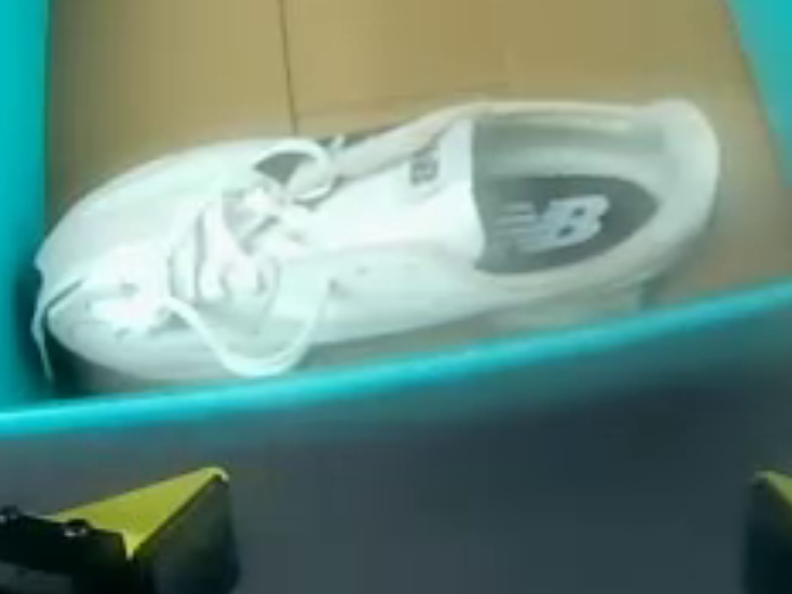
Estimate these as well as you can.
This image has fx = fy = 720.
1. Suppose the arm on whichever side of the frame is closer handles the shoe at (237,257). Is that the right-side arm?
No
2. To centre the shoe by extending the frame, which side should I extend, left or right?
Left
